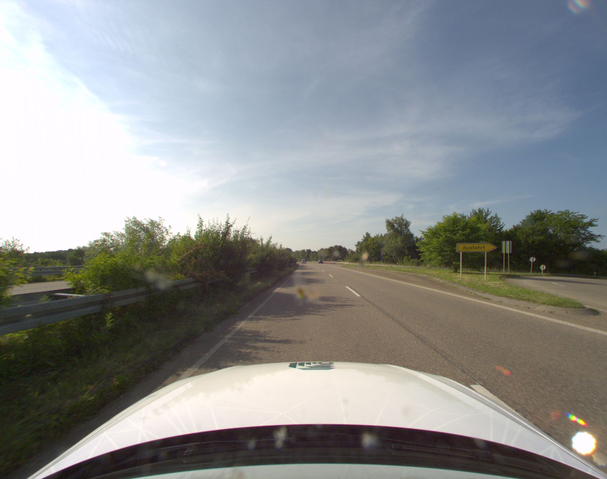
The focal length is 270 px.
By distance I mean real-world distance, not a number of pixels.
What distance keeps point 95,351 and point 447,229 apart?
1119 inches

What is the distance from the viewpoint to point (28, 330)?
345cm

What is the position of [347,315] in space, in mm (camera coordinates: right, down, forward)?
(1163, 2003, 7150)

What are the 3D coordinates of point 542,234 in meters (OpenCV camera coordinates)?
(38.45, -0.70, 43.78)

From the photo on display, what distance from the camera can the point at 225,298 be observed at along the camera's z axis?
29.7 feet

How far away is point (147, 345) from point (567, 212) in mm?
70218

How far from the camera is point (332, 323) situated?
6.22 metres

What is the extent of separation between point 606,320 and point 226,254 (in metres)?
10.6

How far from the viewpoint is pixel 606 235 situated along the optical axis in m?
46.7

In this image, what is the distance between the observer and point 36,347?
333 cm

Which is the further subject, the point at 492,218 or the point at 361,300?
the point at 492,218

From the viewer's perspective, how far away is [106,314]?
4.58 metres

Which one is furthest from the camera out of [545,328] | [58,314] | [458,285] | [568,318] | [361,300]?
[458,285]

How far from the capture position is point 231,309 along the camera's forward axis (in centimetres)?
736

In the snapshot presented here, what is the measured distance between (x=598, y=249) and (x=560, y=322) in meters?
66.8

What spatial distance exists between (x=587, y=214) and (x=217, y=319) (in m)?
66.9

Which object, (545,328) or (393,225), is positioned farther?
(393,225)

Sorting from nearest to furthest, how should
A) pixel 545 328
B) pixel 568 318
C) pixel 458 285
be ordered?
pixel 545 328 < pixel 568 318 < pixel 458 285

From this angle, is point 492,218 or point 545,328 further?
point 492,218

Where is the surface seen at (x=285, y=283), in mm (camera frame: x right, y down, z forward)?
(-1203, 2793, 17523)

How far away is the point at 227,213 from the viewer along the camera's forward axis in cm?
1109

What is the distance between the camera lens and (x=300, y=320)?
22.0 feet

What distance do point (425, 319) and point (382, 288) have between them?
683 centimetres
